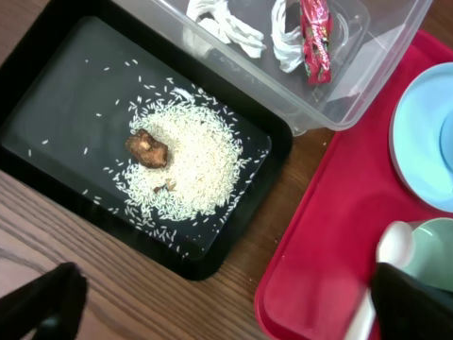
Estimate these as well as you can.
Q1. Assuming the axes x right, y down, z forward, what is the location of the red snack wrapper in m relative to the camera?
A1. (0.095, -0.163, 0.326)

